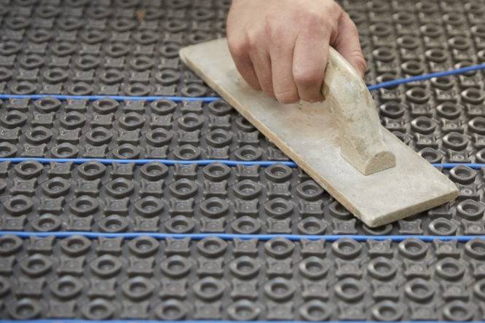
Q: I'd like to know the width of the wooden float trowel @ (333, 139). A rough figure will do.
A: 9 centimeters
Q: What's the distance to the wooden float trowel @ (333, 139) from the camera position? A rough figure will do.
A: 125 centimeters
